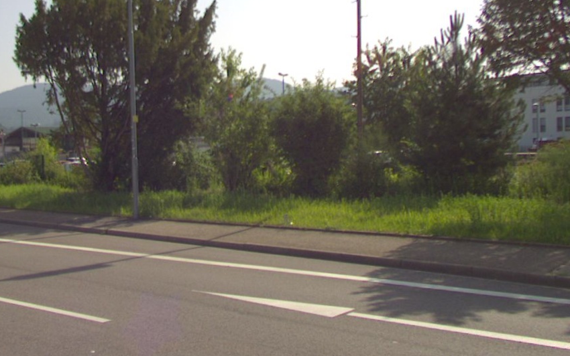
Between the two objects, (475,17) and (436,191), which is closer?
(475,17)

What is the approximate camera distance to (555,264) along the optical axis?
30.5 feet

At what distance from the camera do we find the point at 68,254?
1114 centimetres

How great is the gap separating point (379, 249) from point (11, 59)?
16.4 m

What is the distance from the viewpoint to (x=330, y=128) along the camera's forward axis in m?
17.2

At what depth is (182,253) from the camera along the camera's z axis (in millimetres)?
11357

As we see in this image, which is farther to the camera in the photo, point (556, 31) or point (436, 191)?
point (436, 191)

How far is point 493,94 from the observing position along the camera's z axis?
1422 cm

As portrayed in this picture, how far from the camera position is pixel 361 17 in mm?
17613

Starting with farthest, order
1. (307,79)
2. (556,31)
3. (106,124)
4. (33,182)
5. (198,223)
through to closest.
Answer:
(33,182)
(106,124)
(307,79)
(198,223)
(556,31)

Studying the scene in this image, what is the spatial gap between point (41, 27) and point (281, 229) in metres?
10.9

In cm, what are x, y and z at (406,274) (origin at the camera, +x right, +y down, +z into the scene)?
(154, 124, 923)

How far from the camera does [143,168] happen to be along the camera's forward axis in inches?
806

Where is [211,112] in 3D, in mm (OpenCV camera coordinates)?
(-2055, -1753, 18353)

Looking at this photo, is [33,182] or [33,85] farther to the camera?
[33,182]

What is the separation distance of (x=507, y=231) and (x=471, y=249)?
1209mm

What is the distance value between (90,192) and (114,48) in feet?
15.7

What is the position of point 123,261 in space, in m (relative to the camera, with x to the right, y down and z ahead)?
(-2.60, 1.32, 10.48)

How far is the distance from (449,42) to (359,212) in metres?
5.65

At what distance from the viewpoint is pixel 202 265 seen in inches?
395

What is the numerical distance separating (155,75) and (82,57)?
101 inches

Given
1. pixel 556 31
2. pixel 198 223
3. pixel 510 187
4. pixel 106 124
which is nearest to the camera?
pixel 556 31

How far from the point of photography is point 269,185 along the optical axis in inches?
754
